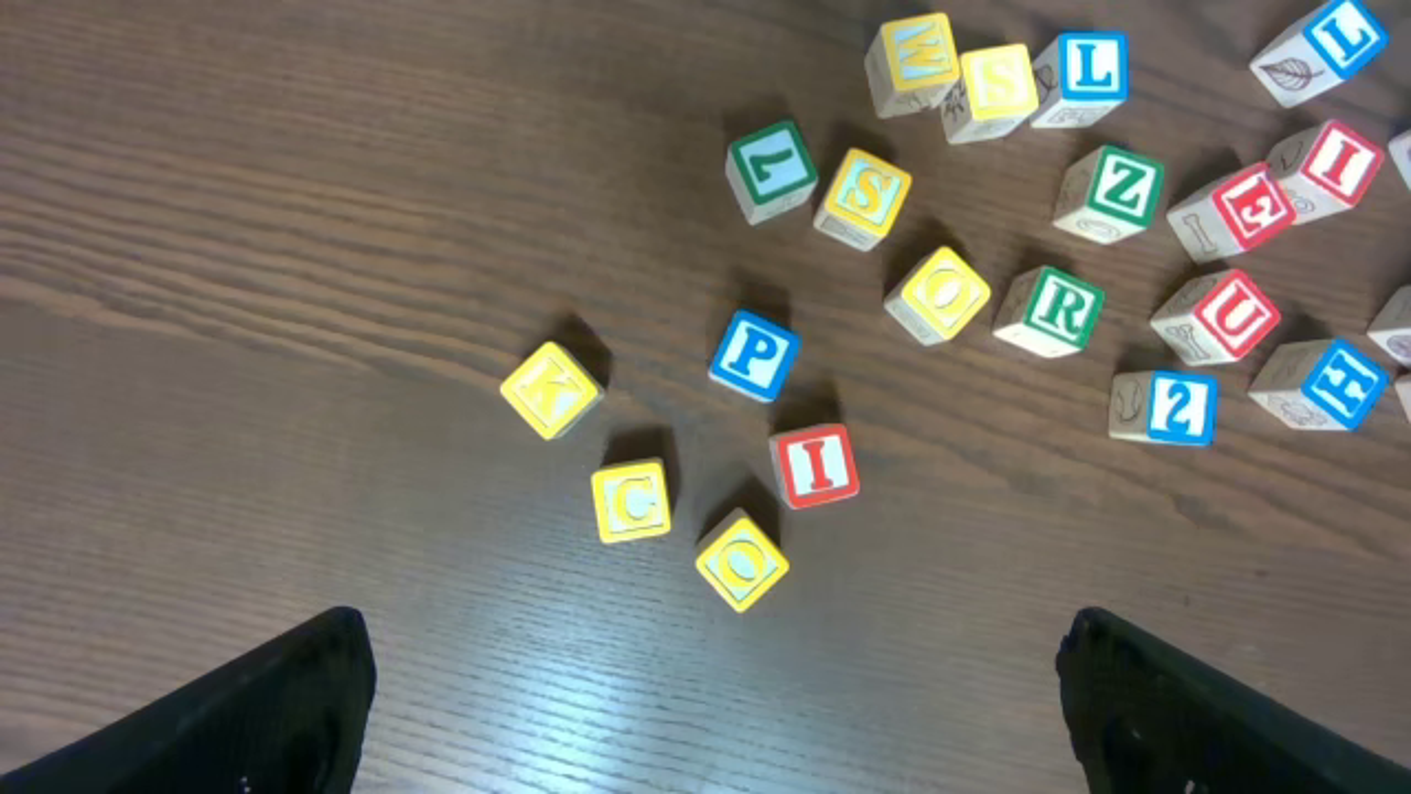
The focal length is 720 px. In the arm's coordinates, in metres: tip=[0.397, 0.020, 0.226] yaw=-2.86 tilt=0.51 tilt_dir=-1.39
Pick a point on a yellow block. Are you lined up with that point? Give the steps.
Yellow block: pixel (629, 486)
Where the gripper would land: (679, 498)
Error right in the image ≈ -0.021 m
Error up in the image ≈ 0.007 m
Image right, in the arm's axes = (cos(yaw), sin(yaw)) = (cos(-2.86), sin(-2.86)) = (-0.961, -0.278)
Image up, in the arm's axes = (-sin(yaw), cos(yaw)) = (0.278, -0.961)
Move = error right × image right + error up × image up = -0.021 × (-0.961, -0.278) + 0.007 × (0.278, -0.961) = (0.022, -0.001) m
New position = tip + move = (0.397, 0.020) + (0.022, -0.001) = (0.419, 0.019) m
Length of the move = √(0.022² + (-0.001)²) = 0.022 m
Lined up (within 0.02 m)? 0.022 ≥ 0.02, so no
